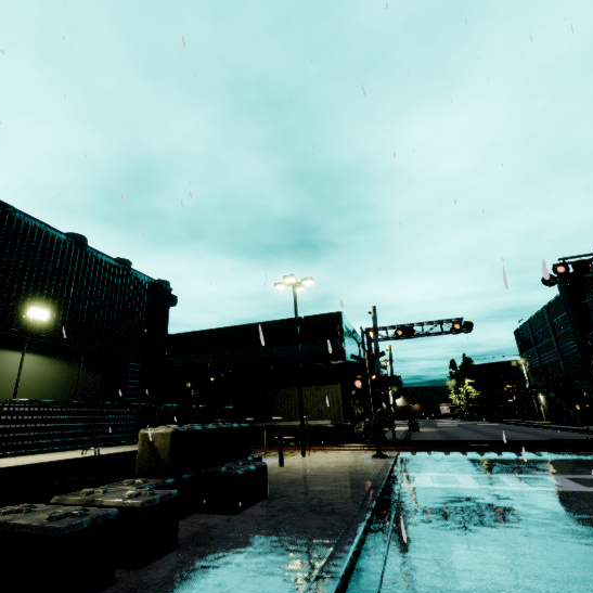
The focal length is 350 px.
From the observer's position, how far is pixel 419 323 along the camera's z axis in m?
28.2

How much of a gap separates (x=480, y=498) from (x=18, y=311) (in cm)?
1240

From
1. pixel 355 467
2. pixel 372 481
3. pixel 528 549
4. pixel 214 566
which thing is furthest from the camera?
pixel 355 467

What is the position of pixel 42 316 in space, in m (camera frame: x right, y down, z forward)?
(-5.77, 0.46, 7.55)

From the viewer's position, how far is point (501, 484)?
37.8 feet

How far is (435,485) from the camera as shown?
38.1 feet

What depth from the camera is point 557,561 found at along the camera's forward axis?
18.4ft

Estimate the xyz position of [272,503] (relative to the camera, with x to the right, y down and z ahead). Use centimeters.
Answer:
(-61, 508, 850)

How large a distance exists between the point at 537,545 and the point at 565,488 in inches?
233

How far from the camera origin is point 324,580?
14.4ft

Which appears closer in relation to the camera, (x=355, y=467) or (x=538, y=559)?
(x=538, y=559)

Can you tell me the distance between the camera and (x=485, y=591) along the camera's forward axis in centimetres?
470

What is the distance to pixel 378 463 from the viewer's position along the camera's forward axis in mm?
15083

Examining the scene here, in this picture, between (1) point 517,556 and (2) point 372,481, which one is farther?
(2) point 372,481

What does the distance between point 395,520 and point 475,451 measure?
12.9 meters

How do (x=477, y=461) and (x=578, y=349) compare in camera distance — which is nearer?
(x=477, y=461)

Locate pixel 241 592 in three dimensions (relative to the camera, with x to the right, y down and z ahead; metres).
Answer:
(-0.68, 3.57, 4.16)

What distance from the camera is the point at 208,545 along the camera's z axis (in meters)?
5.72

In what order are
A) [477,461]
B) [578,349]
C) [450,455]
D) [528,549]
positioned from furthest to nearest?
[578,349] > [450,455] > [477,461] > [528,549]

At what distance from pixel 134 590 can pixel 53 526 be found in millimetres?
1295

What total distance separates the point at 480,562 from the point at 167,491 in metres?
5.16

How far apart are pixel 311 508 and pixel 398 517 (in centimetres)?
199

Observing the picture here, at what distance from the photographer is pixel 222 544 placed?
5.76 m
